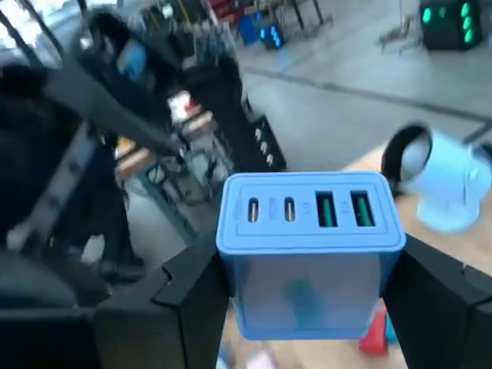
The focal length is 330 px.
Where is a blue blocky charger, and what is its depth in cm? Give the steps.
Pixel: (312, 239)
Endpoints: (222, 257), (398, 254)
Apparent size = √((398 - 222)² + (257 - 254)²) = 176 px
Real size ≈ 4.2 cm
Distance from the camera = focal length · real size / apparent size = 330 · 4.2 / 176 = 7.9 cm
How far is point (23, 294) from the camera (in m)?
0.137
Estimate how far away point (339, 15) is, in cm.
606.6
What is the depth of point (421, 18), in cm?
340.6
